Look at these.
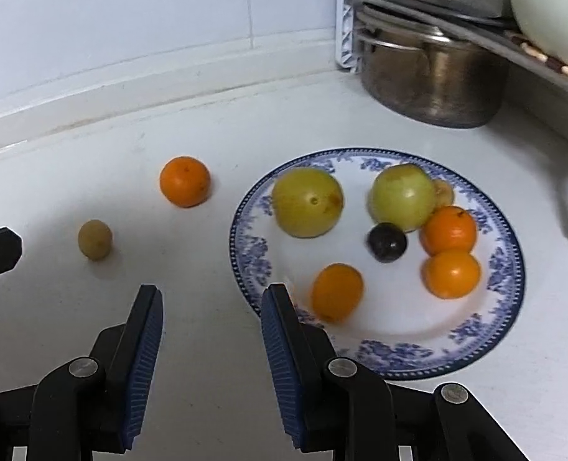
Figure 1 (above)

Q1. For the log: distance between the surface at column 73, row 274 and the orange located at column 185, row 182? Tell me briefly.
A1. About 10.9 cm.

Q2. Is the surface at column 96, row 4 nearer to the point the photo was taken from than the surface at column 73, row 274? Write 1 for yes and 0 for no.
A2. 0

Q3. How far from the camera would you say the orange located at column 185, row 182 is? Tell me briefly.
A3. Around 28.0 cm.

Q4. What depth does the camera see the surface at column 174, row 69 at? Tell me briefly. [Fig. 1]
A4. 41.3 cm, roughly.

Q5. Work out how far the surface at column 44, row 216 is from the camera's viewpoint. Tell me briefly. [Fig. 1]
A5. 28.5 cm.

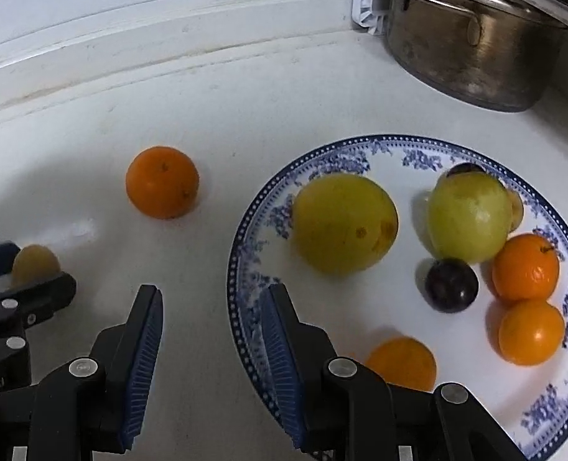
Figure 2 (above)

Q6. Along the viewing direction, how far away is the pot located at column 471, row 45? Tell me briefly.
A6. Depth: 27.6 cm.

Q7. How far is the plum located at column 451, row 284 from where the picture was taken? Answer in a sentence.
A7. I'd say 16.7 cm.

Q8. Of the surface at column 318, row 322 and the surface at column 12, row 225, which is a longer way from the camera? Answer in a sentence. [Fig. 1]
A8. I'd go with the surface at column 12, row 225.

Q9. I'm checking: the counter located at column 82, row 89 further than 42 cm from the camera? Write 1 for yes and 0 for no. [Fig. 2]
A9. 0

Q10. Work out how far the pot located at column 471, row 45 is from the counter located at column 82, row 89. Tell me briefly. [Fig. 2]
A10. ~35.3 cm

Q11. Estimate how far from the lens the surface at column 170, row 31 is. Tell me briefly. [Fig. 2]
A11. 31.5 cm, roughly.

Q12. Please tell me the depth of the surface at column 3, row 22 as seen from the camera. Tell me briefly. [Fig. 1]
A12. About 28.6 cm.

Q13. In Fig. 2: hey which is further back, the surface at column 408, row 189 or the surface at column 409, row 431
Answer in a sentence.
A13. The surface at column 408, row 189 lies farther out.

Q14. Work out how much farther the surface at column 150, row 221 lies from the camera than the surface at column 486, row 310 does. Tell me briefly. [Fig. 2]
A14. 2.7 cm more distance.

